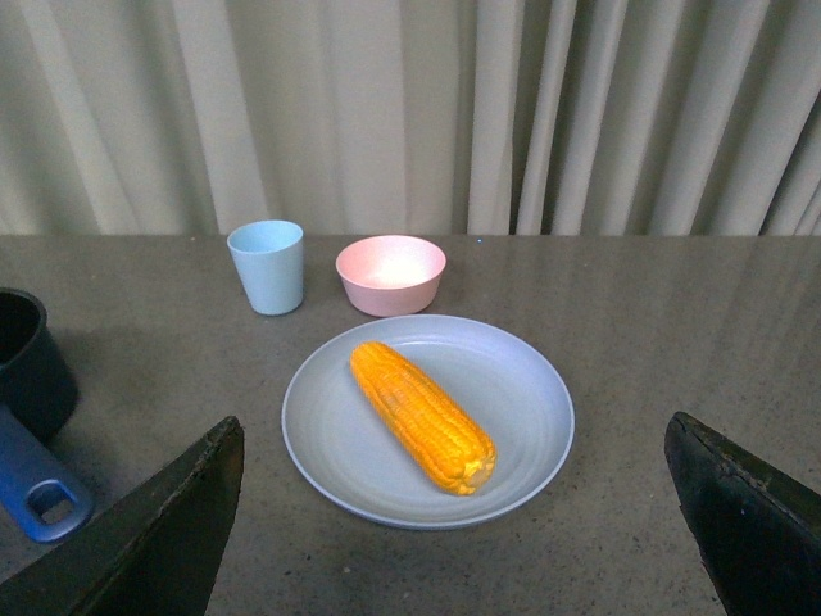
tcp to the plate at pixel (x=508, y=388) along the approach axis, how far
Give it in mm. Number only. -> 279
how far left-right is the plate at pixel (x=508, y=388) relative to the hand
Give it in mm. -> 76 right
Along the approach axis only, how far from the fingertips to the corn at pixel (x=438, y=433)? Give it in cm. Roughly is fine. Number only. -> 19
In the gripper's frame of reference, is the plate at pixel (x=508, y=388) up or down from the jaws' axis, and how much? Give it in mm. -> 210 down
